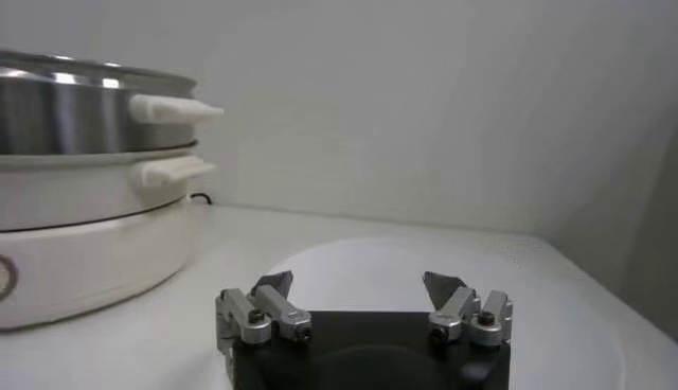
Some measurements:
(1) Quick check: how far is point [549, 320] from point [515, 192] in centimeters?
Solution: 34.3 centimetres
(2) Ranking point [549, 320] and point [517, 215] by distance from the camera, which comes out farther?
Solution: point [517, 215]
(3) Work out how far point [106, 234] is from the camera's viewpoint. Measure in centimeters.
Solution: 30.9 centimetres
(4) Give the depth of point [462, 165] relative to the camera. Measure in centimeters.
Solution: 62.8 centimetres
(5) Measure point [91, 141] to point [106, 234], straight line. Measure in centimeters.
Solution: 8.4 centimetres
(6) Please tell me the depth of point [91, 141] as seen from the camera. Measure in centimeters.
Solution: 28.4 centimetres
